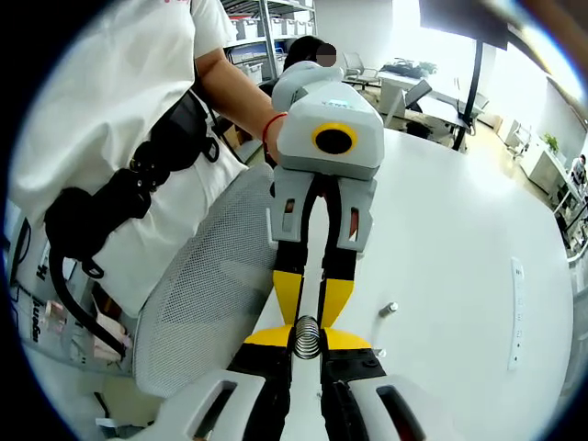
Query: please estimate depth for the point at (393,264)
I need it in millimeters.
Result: around 339 mm
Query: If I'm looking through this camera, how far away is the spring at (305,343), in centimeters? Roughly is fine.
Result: around 10 cm
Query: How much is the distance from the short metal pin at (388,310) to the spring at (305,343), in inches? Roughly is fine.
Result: around 8 in
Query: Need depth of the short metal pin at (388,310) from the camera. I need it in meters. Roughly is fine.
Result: around 0.26 m
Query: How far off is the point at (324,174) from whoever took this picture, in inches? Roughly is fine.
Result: around 6 in
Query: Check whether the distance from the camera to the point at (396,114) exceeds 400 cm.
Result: no
